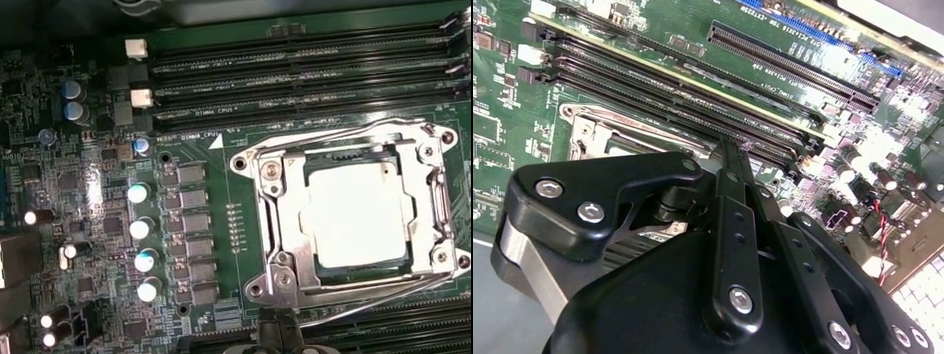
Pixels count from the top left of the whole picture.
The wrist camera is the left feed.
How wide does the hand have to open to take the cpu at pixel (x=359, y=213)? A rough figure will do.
Approximately 4 centimetres.
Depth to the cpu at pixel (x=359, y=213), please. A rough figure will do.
Looks like 17 centimetres.
